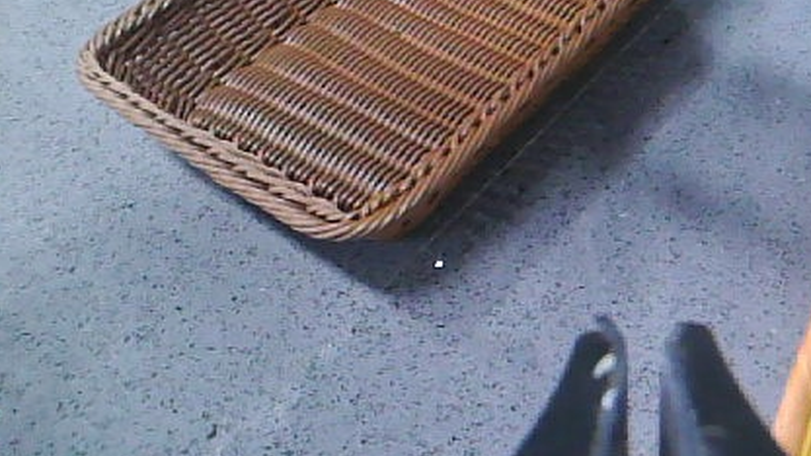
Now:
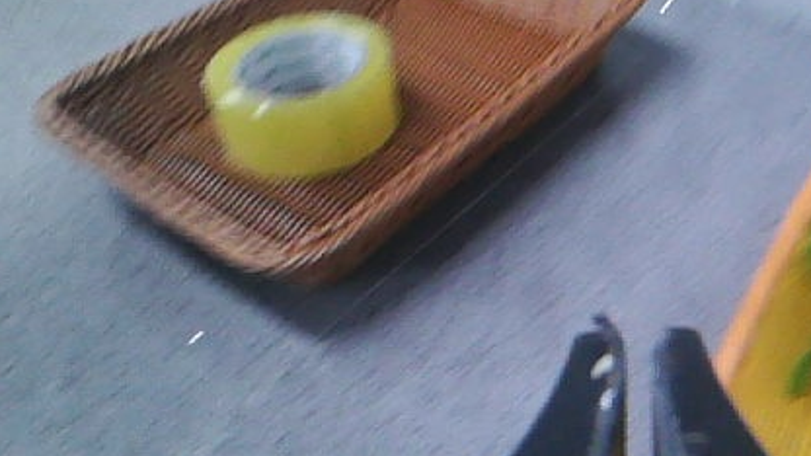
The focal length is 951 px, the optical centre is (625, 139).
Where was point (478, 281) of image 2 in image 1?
[549, 223]
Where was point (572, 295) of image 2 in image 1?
[644, 239]
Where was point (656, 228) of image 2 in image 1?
[734, 162]
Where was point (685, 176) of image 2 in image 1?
[763, 101]
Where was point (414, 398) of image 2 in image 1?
[490, 352]
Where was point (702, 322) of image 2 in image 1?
[788, 266]
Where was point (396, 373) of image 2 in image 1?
[470, 324]
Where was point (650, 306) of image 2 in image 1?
[731, 249]
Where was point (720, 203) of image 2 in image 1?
[802, 132]
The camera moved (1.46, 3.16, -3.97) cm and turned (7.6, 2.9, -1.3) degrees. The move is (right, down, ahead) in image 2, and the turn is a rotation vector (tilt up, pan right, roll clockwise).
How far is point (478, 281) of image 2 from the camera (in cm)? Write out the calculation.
In image 1: (549, 223)
Lens distortion: small
Corrected for the turn = (549, 223) rotated by (-7.6, -2.9, 1.3) degrees = (495, 351)
Parallax in y = 351 - 281 = 70 px
Pixels from centre = 351 - 139 = 212 px
Depth = (focal length * move down - pixels from centre * move ahead) / parallax = (951 * 3.16 - 212 * (-3.97)) / 70 = (3005.16 - (-841.64)) / 70 = 3846.8 / 70 = 55.0 cm
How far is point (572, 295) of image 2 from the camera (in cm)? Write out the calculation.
In image 1: (644, 239)
Lens distortion: small
Corrected for the turn = (644, 239) rotated by (-7.6, -2.9, 1.3) degrees = (592, 369)
Parallax in y = 369 - 295 = 74 px
Pixels from centre = 369 - 139 = 230 px
Depth = (focal length * move down - pixels from centre * move ahead) / parallax = (951 * 3.16 - 230 * (-3.97)) / 74 = (3005.16 - (-913.1)) / 74 = 3918.26 / 74 = 52.9 cm
